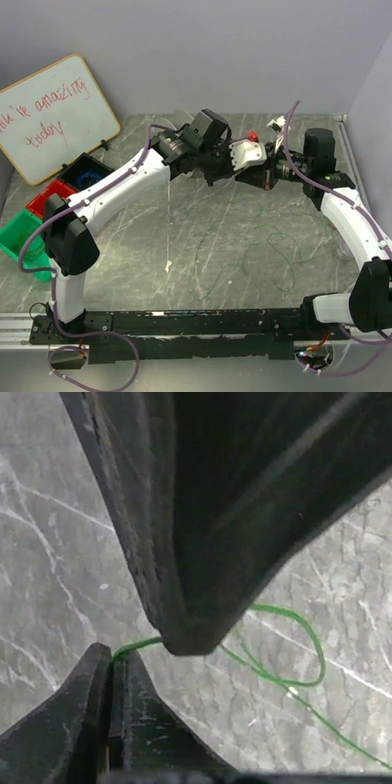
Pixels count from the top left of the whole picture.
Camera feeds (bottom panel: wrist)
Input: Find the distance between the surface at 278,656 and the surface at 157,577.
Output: That's roughly 26.2 centimeters.
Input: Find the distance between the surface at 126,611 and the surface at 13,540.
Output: That's roughly 8.8 centimeters.
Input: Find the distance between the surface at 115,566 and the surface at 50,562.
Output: That's roughly 4.3 centimeters.
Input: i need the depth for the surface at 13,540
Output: 37.1 centimeters from the camera.
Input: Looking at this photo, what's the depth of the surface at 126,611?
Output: Depth: 36.4 centimeters.
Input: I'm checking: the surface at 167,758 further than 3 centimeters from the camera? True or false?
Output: True.
